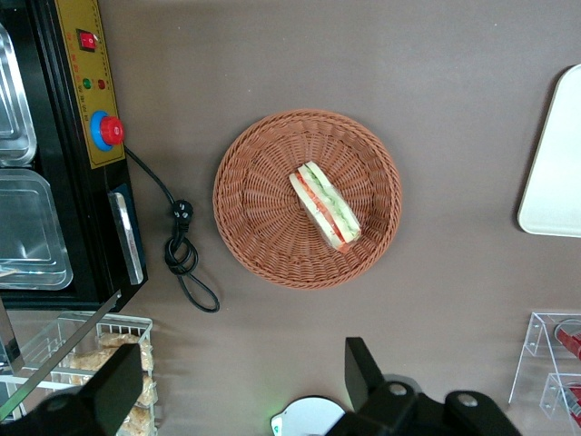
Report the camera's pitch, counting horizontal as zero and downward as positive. 71 deg
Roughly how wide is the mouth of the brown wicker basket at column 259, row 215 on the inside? 11 inches
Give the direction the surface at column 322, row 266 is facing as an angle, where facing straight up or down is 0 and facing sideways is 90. 46 deg
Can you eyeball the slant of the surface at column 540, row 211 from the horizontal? 1 deg
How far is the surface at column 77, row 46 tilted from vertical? 2 deg
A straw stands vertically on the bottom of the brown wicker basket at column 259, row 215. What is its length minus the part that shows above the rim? 2 inches
